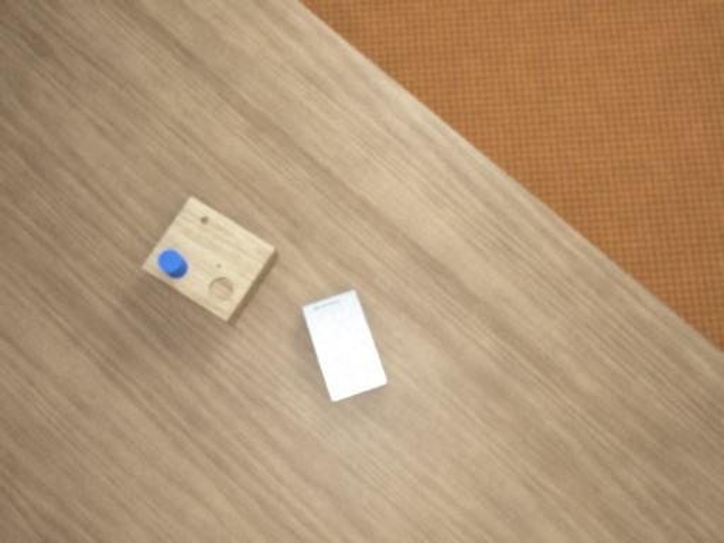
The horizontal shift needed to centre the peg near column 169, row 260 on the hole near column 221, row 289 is 5.1 cm.
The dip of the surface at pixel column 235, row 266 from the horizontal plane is 0°.
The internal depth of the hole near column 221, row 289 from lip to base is 0.9 cm.
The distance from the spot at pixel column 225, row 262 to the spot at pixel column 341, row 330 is 13.8 cm.
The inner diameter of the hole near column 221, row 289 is 2.6 cm.
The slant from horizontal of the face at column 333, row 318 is 0°.
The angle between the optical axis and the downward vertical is 12°.
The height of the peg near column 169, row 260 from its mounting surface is 3.3 cm.
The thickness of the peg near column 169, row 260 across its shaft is 2.3 cm.
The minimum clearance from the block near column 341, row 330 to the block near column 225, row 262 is 5.3 cm.
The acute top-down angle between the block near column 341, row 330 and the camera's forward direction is 17°.
